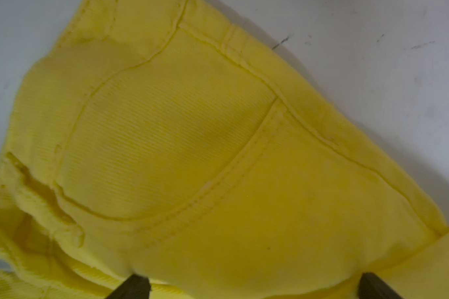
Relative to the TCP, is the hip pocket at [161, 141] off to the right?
no

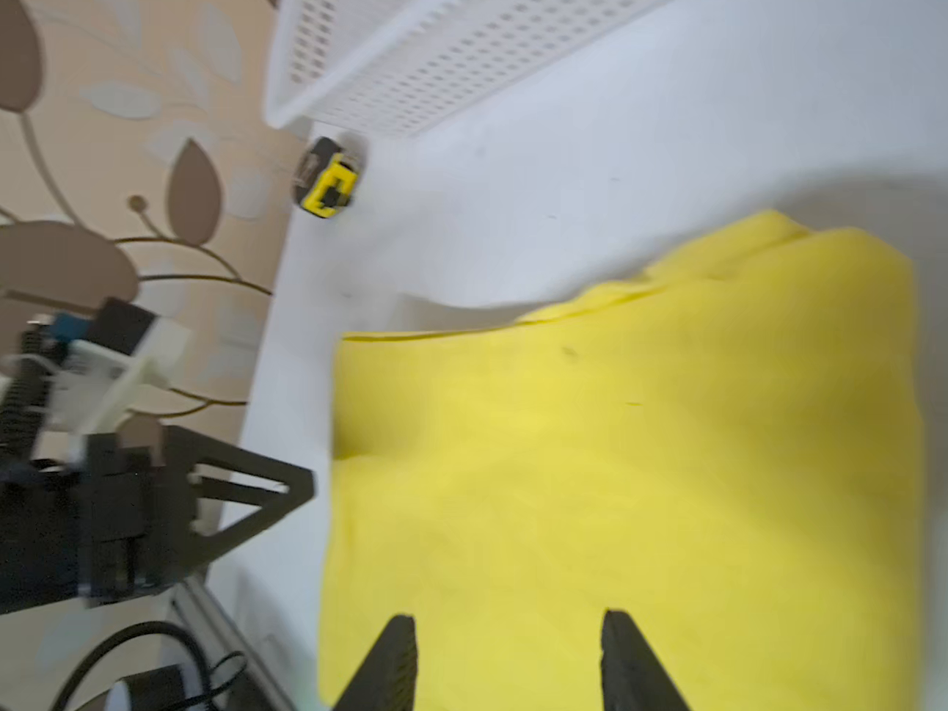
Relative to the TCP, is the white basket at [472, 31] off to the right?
no

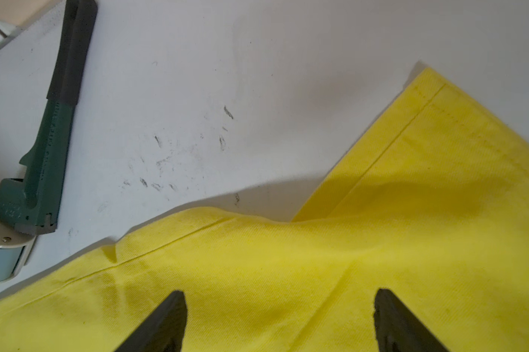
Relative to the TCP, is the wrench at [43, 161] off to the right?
no

